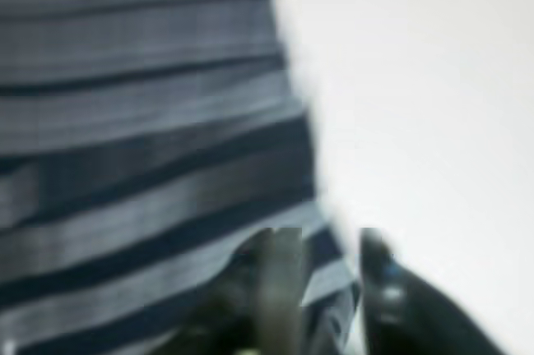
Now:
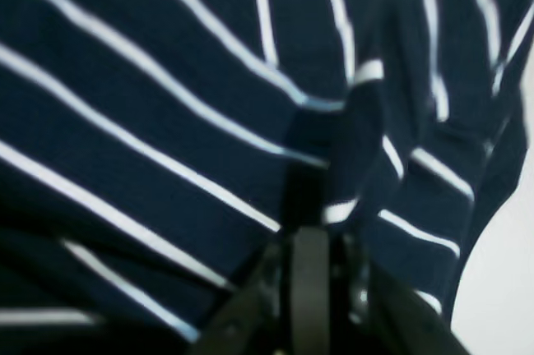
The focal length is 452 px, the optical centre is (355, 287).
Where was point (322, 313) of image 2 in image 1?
moved
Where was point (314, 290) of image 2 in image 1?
moved
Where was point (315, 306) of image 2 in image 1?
moved
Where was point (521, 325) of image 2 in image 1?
out of view
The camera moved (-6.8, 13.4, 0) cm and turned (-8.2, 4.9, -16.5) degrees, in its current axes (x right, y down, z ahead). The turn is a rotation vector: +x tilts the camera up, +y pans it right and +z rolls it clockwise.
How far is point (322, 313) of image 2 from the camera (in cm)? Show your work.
Same point in image 1: it moved, so can't triangulate
Estimated depth ≈ 9.8 cm
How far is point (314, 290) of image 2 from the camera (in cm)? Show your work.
Same point in image 1: it moved, so can't triangulate
Estimated depth ≈ 9.8 cm
